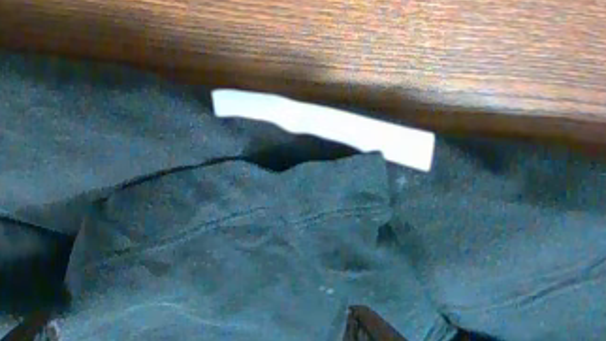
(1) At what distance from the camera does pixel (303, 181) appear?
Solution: It's 215 mm away.
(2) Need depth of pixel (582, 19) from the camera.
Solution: Approximately 247 mm.
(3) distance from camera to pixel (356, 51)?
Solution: 235 mm, roughly.
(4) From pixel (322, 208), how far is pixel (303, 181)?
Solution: approx 14 mm
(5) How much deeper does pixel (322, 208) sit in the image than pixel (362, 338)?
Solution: Looks like 135 mm.
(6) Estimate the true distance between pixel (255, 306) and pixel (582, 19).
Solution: 164 mm
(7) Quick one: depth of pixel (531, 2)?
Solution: That's 240 mm.
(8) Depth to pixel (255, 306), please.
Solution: It's about 225 mm away.
